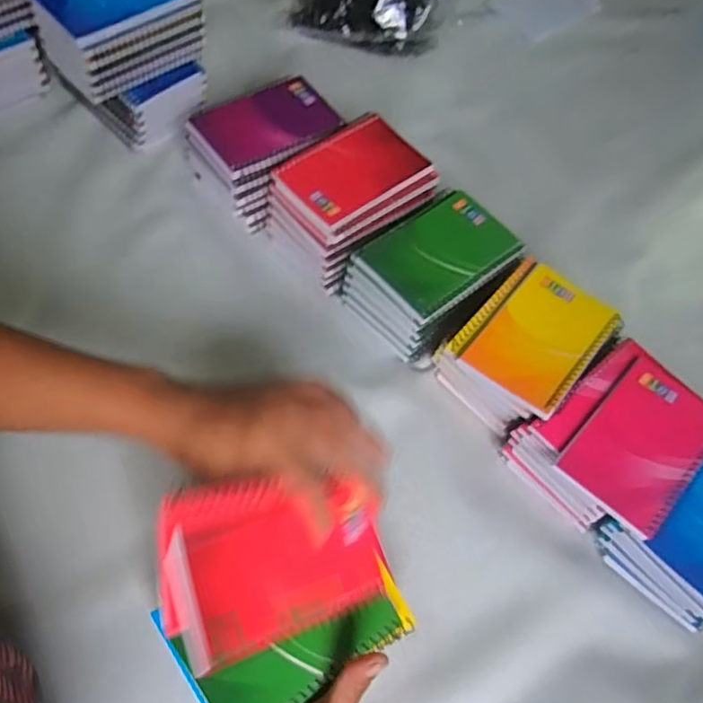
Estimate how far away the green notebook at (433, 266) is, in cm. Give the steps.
Edges: (347, 300), (484, 207)
True size: about 14.2 cm
Apparent size = sqrt((484 - 347)^2 + (300 - 207)^2) = 166 px
Focal length: about 620 px
Depth = focal length * true size / apparent size = 620 * 14.2 / 166 = 53.0 cm
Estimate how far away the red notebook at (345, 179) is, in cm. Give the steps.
Edges: (297, 214), (412, 145)
True size: about 12.1 cm
Apparent size = sqrt((412 - 297)^2 + (214 - 145)^2) = 134 px
Depth = focal length * true size / apparent size = 620 * 12.1 / 134 = 56.0 cm
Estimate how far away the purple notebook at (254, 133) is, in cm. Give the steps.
Edges: (205, 154), (333, 107)
True size: about 12.9 cm
Apparent size = sqrt((333 - 205)^2 + (154 - 107)^2) = 136 px
Depth = focal length * true size / apparent size = 620 * 12.9 / 136 = 58.8 cm
